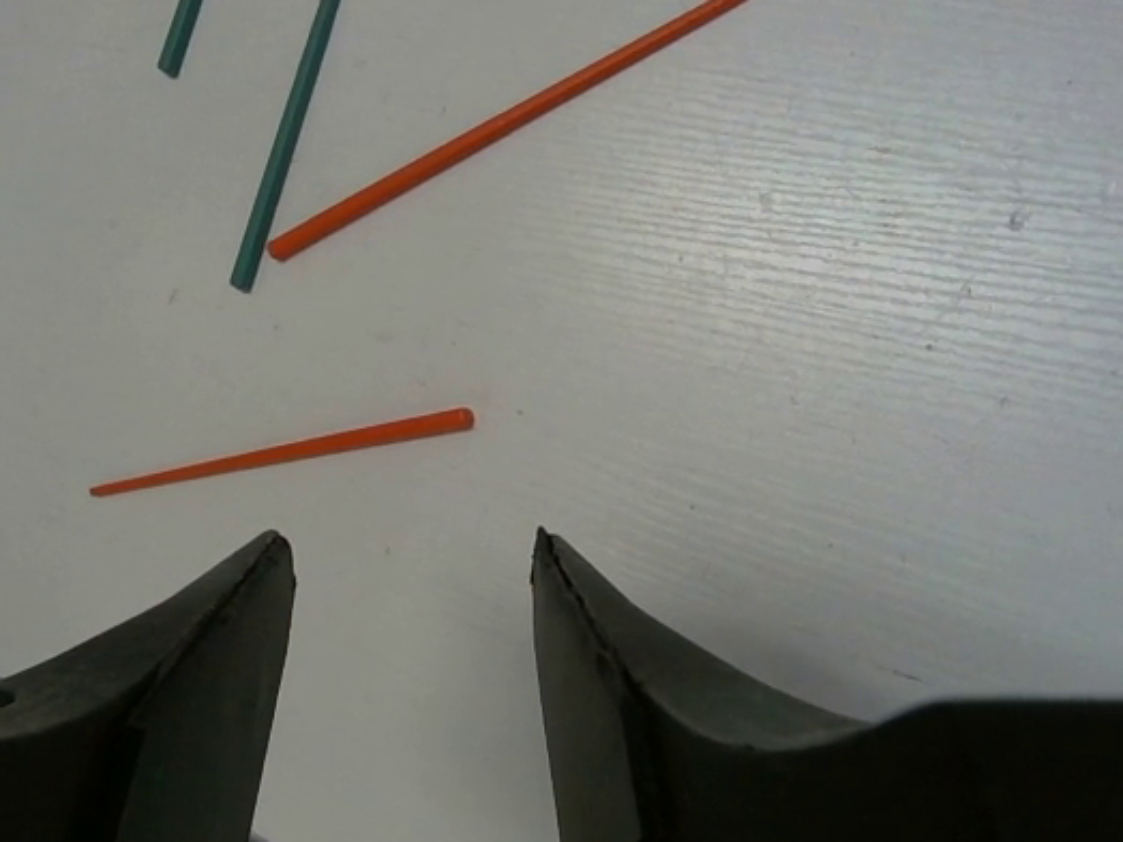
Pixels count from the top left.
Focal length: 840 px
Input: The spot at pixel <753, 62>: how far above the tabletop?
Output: Relative to the tabletop, the height of the spot at pixel <753, 62> is 0.0 cm.
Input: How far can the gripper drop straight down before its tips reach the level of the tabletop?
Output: The tool tip's height over the tabletop is 13.7 cm.
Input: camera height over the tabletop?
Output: The camera is 26.8 cm above the tabletop.
